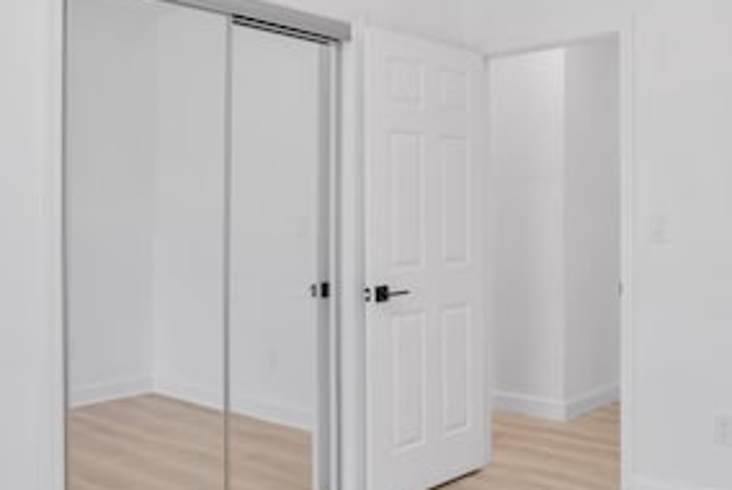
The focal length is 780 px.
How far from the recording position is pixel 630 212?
136 inches

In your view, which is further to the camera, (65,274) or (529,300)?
(529,300)

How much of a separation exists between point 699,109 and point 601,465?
6.23ft

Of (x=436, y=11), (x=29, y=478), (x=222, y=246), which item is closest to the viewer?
(x=29, y=478)

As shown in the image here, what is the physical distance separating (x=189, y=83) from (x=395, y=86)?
951 mm

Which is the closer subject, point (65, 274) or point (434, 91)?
point (65, 274)

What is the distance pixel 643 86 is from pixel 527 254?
1.88 m

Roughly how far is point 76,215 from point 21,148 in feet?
1.10

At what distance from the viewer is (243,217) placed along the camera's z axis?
331cm

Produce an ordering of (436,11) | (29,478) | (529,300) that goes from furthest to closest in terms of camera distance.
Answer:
1. (529,300)
2. (436,11)
3. (29,478)

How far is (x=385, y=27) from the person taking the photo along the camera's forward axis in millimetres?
3698

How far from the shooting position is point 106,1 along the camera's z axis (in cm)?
281

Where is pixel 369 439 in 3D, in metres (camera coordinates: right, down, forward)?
(0.03, 0.85, 3.45)

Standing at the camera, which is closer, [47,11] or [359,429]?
[47,11]

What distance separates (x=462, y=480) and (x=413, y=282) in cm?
105

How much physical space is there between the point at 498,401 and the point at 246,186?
2.70 m

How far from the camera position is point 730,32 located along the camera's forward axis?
315cm

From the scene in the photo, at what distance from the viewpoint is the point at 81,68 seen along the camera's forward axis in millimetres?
2767

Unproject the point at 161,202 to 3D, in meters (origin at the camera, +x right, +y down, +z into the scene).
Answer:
(-0.75, -0.16, 3.04)

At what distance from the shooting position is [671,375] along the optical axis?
11.0 feet

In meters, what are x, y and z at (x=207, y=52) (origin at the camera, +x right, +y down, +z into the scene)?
(-0.60, -0.75, 3.10)

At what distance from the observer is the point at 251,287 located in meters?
3.33

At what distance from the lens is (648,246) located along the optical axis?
11.2 feet
